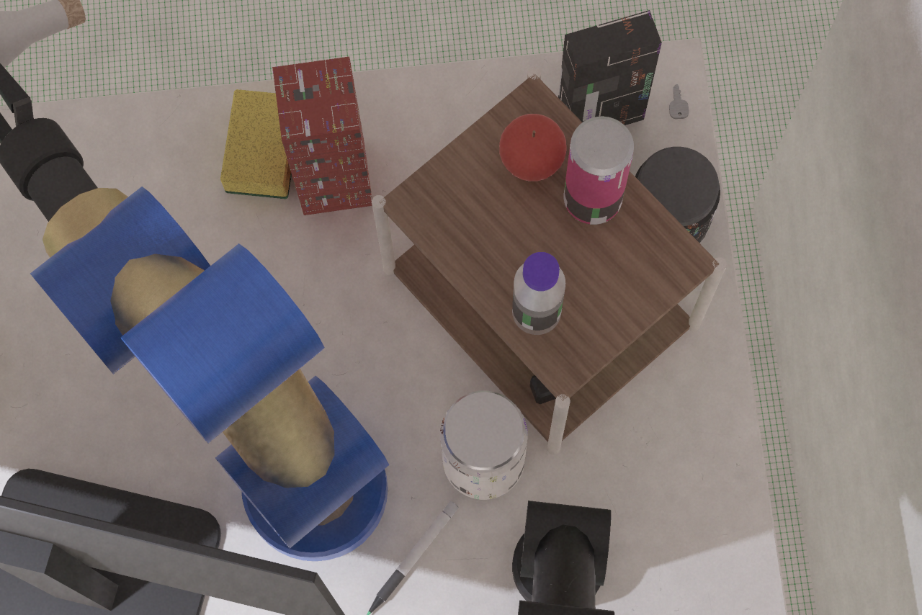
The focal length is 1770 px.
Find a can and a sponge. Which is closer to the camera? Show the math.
Can: at (598, 169), depth ~ 146.4 cm
Sponge: at (255, 147), depth ~ 179.7 cm
Compare the depths: 146.4 < 179.7
Answer: can
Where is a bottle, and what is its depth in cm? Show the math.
Location: (538, 294)
Edges: (514, 291), (563, 295)
Apparent size = sqrt((563 - 514)**2 + (295 - 291)**2) = 49 px
Actual size ~ 4.2 cm
Depth = focal length * actual size / apparent size = 1770 * 4.2 / 49 = 151.7 cm
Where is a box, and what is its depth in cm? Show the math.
Location: (323, 135)
Edges: (282, 142), (361, 130)
Apparent size = sqrt((361 - 282)**2 + (142 - 130)**2) = 80 px
Actual size ~ 7.3 cm
Depth = focal length * actual size / apparent size = 1770 * 7.3 / 80 = 161.5 cm
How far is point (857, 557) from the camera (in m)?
2.027
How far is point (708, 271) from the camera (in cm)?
157.9
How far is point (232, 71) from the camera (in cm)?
251.2
